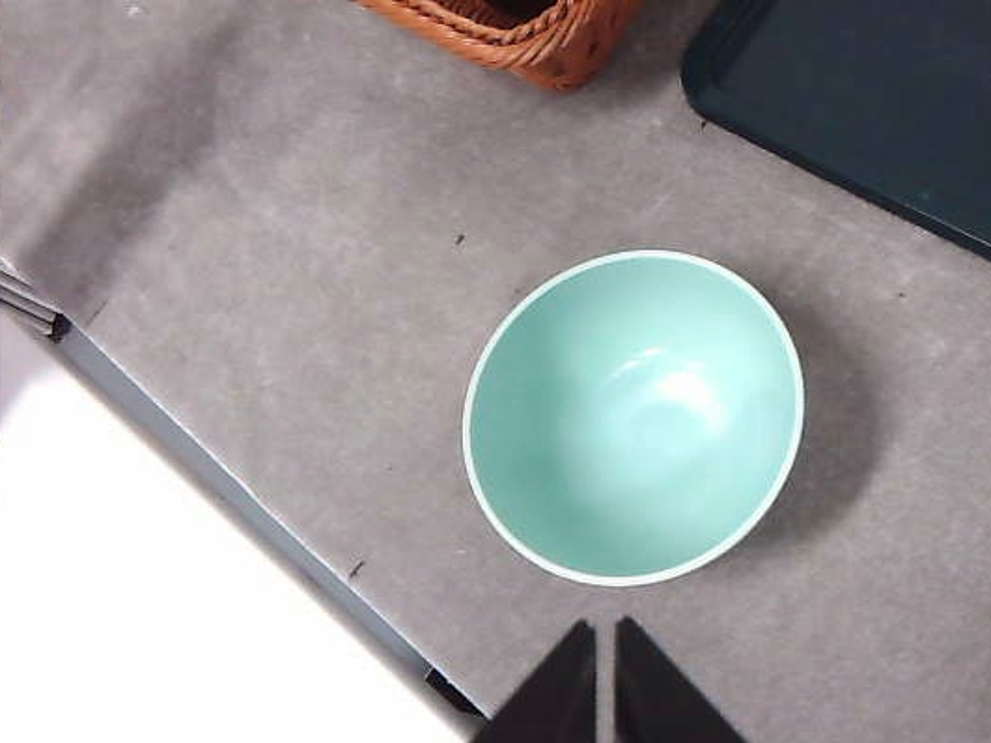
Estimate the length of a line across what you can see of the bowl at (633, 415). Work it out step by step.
Actual span ≈ 12.6 cm
Edge pixels: (509, 542), (758, 293)
Span in pixels = √((758 - 509)² + (542 - 293)²) = 352 px
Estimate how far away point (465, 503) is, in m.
0.356
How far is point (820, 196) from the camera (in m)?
0.347
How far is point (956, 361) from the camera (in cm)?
31.3
